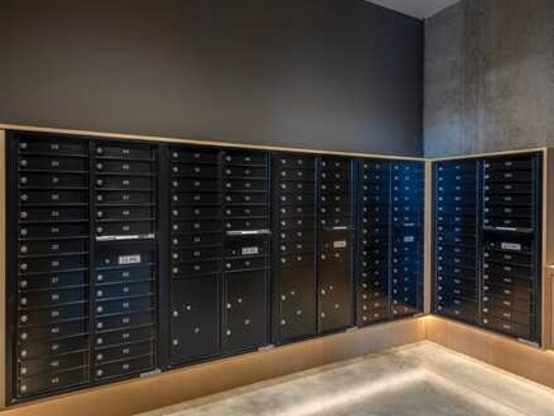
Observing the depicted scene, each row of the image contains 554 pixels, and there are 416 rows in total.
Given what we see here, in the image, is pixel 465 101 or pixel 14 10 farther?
pixel 465 101

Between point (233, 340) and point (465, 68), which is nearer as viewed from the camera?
point (233, 340)

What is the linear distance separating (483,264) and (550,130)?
1150mm

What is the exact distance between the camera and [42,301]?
164cm

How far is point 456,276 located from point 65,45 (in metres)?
3.38

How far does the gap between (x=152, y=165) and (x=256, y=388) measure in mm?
1614

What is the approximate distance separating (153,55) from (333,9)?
69.0 inches

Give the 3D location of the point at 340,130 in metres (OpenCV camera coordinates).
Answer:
(0.55, -0.70, 3.34)

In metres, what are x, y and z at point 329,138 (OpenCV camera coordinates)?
(0.44, -0.62, 3.26)

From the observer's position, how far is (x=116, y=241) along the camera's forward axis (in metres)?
1.82

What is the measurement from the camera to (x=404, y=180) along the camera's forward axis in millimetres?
3171

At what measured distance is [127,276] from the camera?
1861 millimetres

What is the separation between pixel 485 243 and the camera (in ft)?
9.73

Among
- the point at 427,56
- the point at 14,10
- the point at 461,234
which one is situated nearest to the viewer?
the point at 14,10

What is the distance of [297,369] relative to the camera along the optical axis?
8.63 ft

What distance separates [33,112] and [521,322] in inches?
140

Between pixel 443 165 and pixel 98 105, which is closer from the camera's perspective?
pixel 98 105

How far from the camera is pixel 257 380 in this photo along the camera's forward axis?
2443mm

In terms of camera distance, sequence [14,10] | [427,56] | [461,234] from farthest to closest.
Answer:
[427,56]
[461,234]
[14,10]

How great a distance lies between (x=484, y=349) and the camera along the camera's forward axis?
3038 mm

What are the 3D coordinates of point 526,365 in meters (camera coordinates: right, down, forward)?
(1.75, 1.13, 2.80)

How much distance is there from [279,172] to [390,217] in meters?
1.13

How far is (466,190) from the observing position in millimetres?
3077
